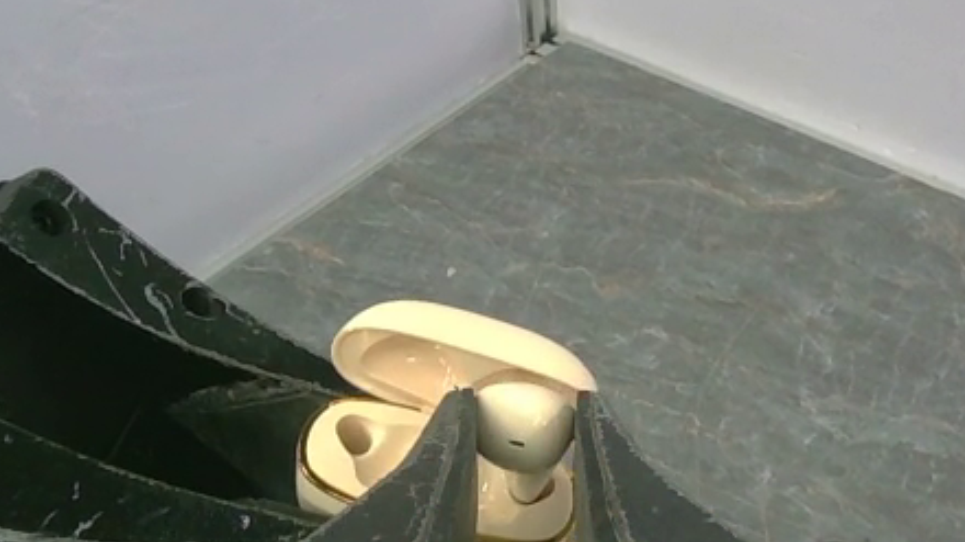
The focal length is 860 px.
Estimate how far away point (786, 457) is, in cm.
55.3
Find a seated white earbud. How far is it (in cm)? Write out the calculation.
Location: (527, 420)
Edge pixels: (525, 382), (525, 501)
Size in pixels = 501 − 382 = 119 px
Physical size ≈ 2.2 cm
Distance from the camera = focal length × physical size / size in pixels = 860 × 2.2 / 119 = 15.9 cm
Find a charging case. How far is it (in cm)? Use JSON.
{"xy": [404, 349], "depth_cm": 16.3}
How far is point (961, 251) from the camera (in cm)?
66.9
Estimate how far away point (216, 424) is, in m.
0.187
